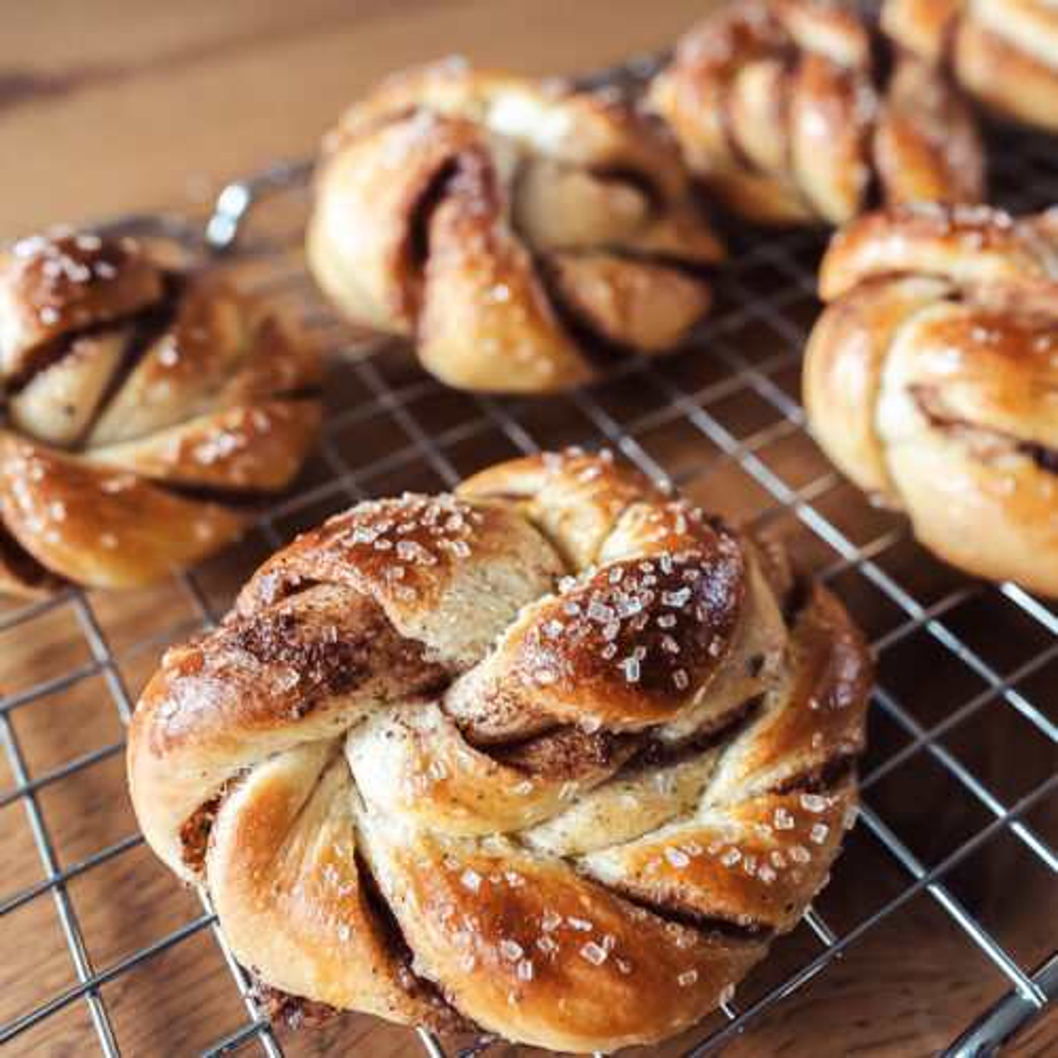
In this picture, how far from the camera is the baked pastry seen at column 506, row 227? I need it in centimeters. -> 37 cm
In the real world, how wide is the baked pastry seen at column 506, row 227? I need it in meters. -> 0.09 m
